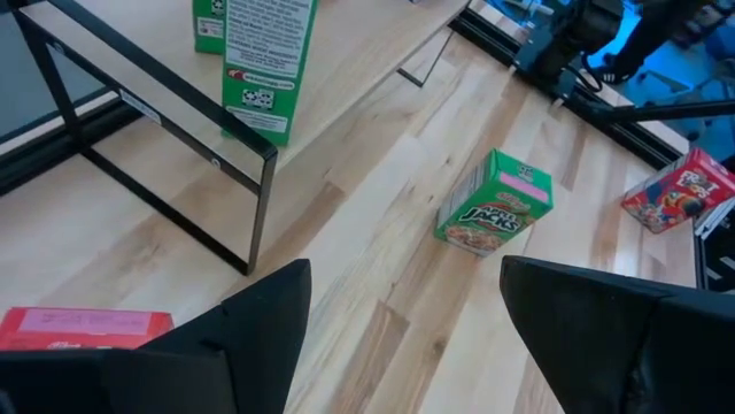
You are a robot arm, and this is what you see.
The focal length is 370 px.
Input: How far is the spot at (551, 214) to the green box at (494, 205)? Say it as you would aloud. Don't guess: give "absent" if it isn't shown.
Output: twenty-two centimetres
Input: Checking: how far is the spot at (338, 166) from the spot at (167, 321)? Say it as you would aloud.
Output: twenty-eight centimetres
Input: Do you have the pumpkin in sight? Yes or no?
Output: no
